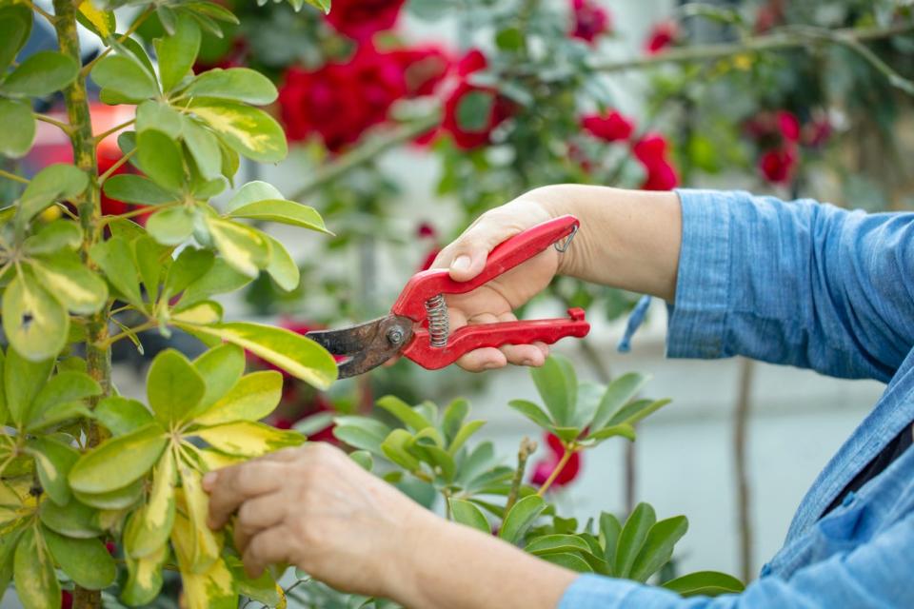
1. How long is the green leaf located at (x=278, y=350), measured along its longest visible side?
about 9.0cm
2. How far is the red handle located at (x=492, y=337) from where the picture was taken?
about 110.3cm
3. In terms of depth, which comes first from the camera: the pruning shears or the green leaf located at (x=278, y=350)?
the green leaf
